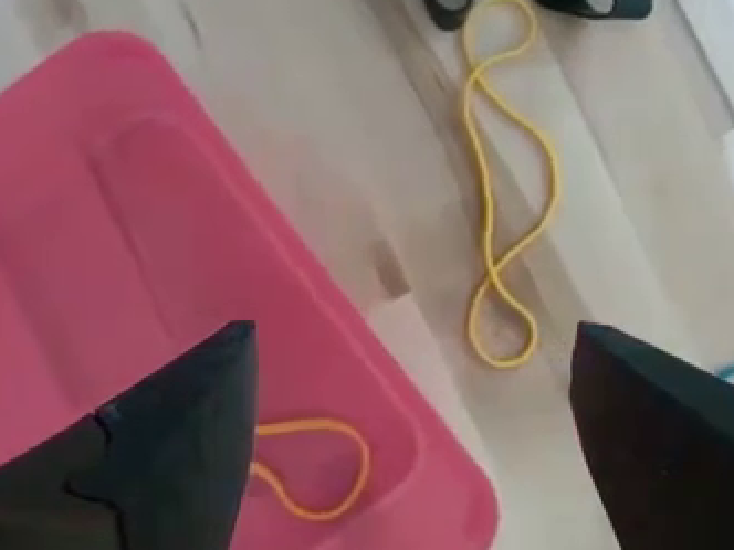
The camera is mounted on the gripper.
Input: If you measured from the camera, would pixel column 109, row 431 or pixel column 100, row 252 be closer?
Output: pixel column 109, row 431
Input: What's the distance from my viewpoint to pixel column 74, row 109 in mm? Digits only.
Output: 254
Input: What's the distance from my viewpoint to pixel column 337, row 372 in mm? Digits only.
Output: 269
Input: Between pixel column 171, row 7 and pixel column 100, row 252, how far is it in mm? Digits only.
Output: 94
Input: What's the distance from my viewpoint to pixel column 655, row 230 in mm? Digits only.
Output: 277
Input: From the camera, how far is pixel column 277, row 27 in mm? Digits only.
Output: 264
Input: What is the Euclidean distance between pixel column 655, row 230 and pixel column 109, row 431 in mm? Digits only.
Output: 250
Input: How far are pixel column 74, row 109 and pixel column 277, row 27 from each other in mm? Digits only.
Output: 80
